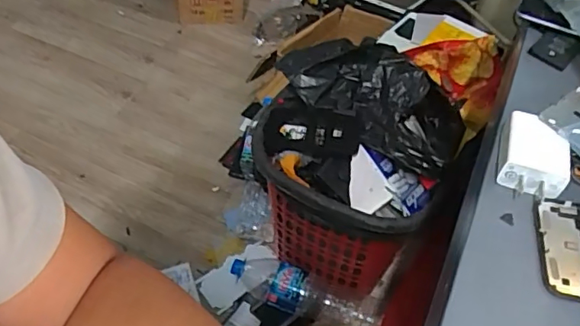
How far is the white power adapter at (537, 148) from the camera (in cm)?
35.7
